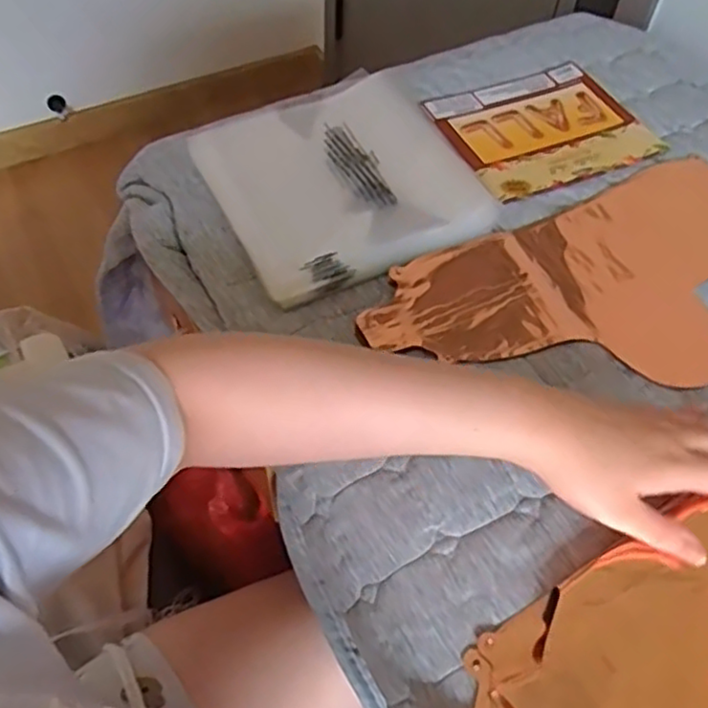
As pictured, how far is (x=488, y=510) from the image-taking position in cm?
45.3

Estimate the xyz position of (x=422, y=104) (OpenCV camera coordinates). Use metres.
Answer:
(0.070, -0.254, 0.693)

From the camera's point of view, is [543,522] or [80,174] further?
[80,174]

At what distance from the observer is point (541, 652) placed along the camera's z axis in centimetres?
39.3

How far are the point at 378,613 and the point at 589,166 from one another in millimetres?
463

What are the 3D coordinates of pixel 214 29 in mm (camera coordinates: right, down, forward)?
(-363, -846, 1767)

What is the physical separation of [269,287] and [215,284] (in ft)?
0.153

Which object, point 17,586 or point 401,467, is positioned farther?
point 401,467

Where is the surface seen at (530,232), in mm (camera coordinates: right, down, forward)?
(156, -107, 601)

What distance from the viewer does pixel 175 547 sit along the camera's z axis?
756 mm

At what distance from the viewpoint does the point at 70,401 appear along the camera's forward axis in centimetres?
33.2

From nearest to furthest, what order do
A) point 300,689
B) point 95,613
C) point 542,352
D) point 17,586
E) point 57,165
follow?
1. point 17,586
2. point 542,352
3. point 300,689
4. point 95,613
5. point 57,165

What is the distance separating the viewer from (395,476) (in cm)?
46.3

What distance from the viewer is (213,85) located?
1700 millimetres

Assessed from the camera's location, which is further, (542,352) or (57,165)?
(57,165)

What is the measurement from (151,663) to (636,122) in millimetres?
690

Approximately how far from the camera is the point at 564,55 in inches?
29.83

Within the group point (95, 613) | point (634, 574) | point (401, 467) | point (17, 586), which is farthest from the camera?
point (95, 613)

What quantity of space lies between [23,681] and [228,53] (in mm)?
1814

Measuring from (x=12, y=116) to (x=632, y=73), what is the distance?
57.03 inches

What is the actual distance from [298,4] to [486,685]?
190.0cm

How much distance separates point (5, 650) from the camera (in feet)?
0.842

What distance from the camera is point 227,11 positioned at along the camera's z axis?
178.7 centimetres
